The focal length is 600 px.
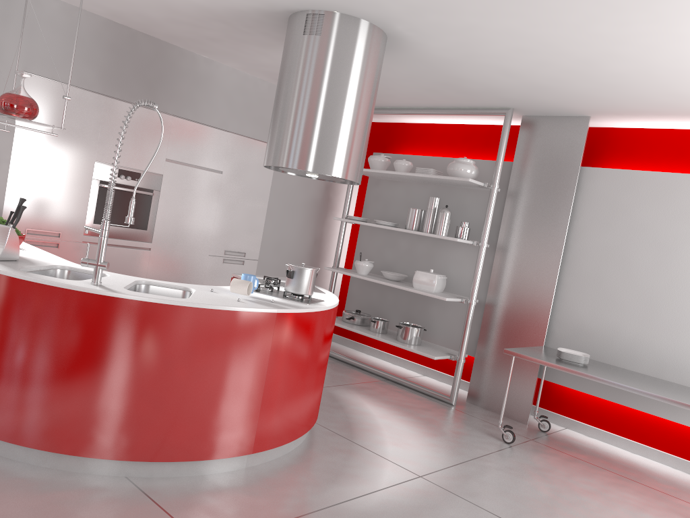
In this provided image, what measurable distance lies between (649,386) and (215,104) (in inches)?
164

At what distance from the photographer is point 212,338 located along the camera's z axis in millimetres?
2912

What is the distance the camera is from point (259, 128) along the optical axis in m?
5.80

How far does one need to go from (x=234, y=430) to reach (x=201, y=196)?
290 centimetres

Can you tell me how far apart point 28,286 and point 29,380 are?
17.1 inches

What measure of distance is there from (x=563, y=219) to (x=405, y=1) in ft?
8.30

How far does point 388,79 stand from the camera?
486 cm

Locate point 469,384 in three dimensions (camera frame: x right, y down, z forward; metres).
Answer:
(1.21, 1.21, 5.79)

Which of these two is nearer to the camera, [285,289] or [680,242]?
[285,289]

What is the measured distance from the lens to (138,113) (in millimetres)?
4890

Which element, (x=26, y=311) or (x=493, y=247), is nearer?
(x=26, y=311)

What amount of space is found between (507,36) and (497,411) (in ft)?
10.4

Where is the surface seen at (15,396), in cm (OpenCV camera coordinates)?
(-153, 64, 278)

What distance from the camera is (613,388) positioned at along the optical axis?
4.64m

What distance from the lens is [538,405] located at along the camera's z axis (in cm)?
492

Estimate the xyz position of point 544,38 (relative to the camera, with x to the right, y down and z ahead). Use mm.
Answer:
(1117, -1235, 3353)

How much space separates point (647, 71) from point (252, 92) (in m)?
3.44

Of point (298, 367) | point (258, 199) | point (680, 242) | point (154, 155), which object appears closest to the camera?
point (154, 155)

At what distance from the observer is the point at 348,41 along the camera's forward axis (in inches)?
140

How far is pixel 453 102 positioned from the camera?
5232mm

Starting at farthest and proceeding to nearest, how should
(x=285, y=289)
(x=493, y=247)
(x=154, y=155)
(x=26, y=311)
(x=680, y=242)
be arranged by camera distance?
(x=493, y=247)
(x=680, y=242)
(x=285, y=289)
(x=154, y=155)
(x=26, y=311)

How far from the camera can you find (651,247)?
179 inches

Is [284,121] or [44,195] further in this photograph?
[44,195]
